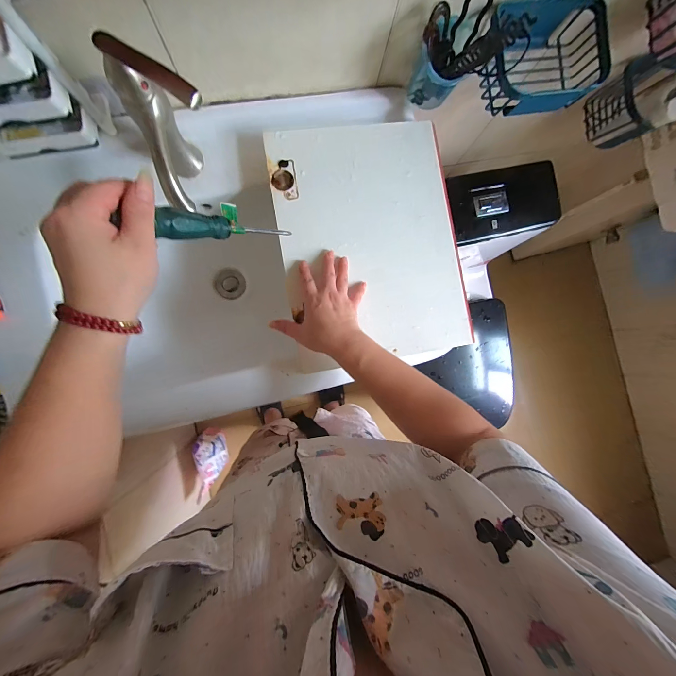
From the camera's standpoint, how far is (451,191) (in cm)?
74.1

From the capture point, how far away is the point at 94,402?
0.742 feet

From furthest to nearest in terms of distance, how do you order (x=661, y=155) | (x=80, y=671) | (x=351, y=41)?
1. (x=661, y=155)
2. (x=351, y=41)
3. (x=80, y=671)

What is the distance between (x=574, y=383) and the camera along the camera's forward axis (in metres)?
1.59

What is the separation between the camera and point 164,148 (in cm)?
33.8

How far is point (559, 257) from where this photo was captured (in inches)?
57.32

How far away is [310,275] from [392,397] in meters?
0.21

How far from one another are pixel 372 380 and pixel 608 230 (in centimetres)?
147.8

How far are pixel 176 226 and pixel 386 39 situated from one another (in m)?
0.41

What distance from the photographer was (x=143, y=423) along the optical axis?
439 millimetres

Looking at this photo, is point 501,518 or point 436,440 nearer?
point 501,518

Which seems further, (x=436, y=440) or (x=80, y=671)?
(x=436, y=440)

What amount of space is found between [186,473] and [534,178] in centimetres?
139.8

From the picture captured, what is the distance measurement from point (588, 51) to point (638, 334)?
127.1 cm

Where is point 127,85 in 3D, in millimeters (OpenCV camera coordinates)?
(-225, -271, 306)

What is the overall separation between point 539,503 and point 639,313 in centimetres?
145.3

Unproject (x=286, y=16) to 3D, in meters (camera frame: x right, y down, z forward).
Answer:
(-0.068, -0.423, 0.376)

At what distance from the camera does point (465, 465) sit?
295 millimetres

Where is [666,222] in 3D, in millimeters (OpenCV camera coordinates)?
(842, -297, 732)

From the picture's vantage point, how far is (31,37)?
0.28 m

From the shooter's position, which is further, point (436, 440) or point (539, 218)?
point (539, 218)

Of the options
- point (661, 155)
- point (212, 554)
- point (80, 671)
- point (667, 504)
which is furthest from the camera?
point (667, 504)

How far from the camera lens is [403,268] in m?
0.46
